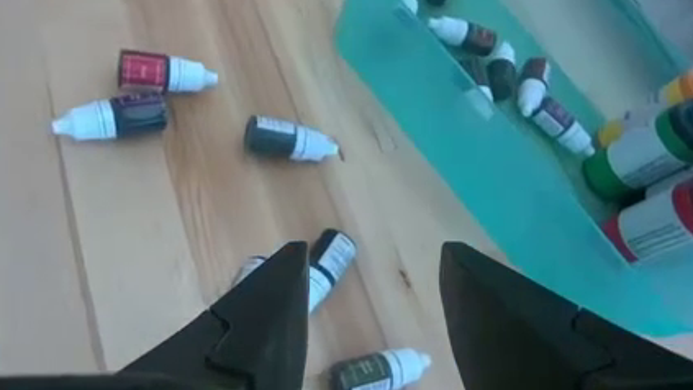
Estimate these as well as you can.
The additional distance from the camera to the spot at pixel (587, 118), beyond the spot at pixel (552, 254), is 11.5cm.
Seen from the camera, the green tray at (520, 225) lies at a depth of 29.0cm.
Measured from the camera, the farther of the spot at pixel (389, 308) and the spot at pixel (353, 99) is the spot at pixel (353, 99).
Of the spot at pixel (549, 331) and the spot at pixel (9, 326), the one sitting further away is the spot at pixel (9, 326).
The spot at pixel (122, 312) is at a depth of 21.8cm.
